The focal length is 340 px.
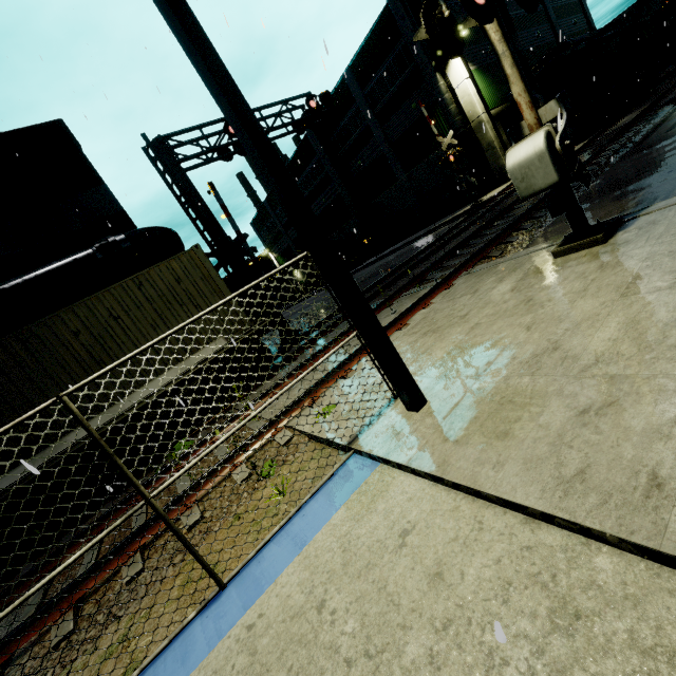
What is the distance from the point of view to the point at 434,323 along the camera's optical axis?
18.7ft

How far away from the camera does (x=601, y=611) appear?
56.7 inches

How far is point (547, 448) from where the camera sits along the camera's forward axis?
2.20m

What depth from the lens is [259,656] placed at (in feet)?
7.09

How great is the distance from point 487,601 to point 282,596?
151cm

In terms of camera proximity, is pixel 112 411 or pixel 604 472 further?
pixel 112 411

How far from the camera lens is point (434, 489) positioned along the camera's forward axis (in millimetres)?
2576

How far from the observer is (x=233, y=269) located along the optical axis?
41.8 feet

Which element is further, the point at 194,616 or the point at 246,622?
the point at 194,616

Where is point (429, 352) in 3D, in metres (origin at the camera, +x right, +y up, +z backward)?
(1.28, -0.20, -4.74)

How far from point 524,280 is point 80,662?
6881 millimetres

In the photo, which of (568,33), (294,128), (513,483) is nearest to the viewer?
(513,483)

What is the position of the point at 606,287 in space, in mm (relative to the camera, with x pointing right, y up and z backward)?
(2844, 531, -3576)

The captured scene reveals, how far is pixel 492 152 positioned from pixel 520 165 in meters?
24.0

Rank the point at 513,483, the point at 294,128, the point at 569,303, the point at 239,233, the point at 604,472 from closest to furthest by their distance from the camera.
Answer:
the point at 604,472, the point at 513,483, the point at 569,303, the point at 239,233, the point at 294,128

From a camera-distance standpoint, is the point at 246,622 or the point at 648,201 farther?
the point at 648,201

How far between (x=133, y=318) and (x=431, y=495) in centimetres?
821

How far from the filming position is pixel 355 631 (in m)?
1.96

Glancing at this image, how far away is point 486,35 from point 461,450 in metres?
5.38

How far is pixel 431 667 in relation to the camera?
5.26 ft

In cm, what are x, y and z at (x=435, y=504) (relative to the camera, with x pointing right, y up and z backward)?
(71, -120, -245)

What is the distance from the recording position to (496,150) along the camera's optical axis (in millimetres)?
23906

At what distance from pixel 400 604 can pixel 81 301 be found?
8871 millimetres
